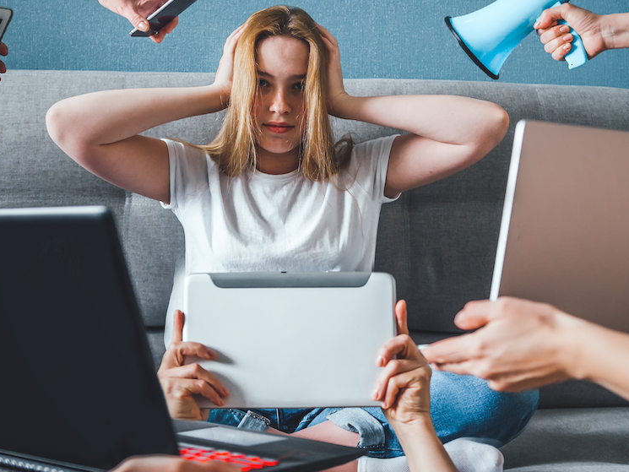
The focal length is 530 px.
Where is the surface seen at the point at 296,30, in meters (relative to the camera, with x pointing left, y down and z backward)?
(0.04, -0.46, -1.19)

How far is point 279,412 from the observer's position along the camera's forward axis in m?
1.06

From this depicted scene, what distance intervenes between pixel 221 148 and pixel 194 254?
257mm

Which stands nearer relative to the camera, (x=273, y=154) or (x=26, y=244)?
(x=26, y=244)

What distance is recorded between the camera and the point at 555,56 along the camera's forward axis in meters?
1.11

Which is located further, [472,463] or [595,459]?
[595,459]

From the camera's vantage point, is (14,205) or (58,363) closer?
(58,363)

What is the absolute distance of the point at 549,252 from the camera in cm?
70

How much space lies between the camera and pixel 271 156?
1300 millimetres

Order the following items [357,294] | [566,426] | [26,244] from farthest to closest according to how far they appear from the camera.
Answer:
[566,426]
[357,294]
[26,244]

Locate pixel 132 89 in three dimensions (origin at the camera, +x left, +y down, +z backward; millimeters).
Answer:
(428, -347, -1241)

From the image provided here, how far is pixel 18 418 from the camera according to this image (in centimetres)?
46

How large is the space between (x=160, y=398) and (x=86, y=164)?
2.85 ft

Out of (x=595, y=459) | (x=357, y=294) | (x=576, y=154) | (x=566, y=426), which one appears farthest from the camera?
(x=566, y=426)

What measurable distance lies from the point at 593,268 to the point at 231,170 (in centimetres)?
79

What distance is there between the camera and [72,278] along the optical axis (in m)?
0.40

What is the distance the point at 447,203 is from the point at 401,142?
25cm

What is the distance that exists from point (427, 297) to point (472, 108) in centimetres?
51

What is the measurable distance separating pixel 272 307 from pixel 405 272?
686 millimetres

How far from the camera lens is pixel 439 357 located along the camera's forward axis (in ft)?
2.28

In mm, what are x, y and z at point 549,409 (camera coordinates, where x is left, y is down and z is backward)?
(-622, 458, -1425)

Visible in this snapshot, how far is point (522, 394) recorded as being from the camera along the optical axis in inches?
40.4

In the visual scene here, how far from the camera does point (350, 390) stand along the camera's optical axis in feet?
2.63
